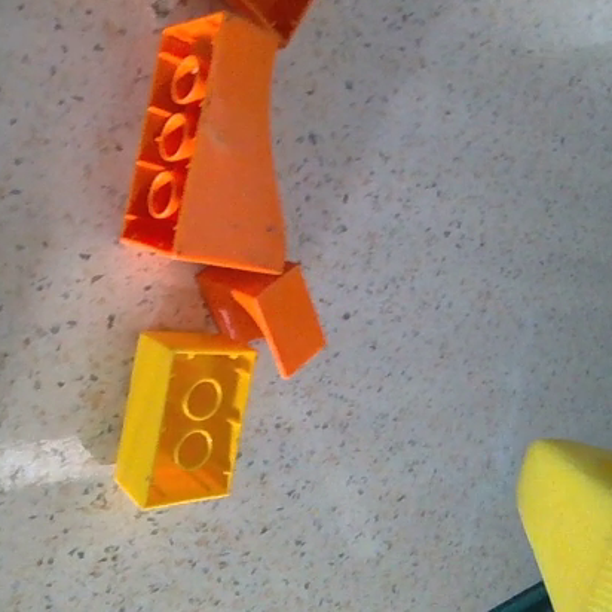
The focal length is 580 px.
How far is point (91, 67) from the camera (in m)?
0.158
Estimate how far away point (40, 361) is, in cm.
16.3
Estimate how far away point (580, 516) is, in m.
0.078
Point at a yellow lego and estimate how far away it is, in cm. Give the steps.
Location: (189, 389)
Edges: (168, 505), (200, 335)
Apparent span = sqrt((200 - 168)**2 + (505 - 335)**2) = 173 px
Physical span ~ 5.1 cm
Depth = focal length * physical span / apparent span = 580 * 5.1 / 173 = 17.1 cm
